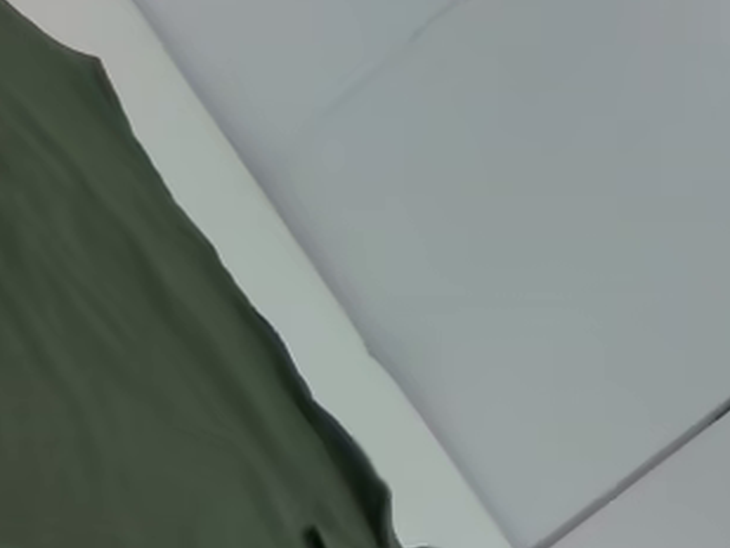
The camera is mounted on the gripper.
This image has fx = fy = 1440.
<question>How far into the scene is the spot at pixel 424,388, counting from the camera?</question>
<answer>approx. 41.6 in</answer>
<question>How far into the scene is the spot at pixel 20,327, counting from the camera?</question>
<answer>approx. 18.7 in</answer>
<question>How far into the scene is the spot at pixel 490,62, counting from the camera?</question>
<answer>approx. 44.1 in</answer>
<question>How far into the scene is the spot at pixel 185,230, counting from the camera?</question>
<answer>approx. 30.0 in</answer>
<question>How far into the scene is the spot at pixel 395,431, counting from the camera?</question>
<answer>approx. 36.3 in</answer>
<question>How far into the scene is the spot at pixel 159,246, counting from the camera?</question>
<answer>approx. 27.2 in</answer>
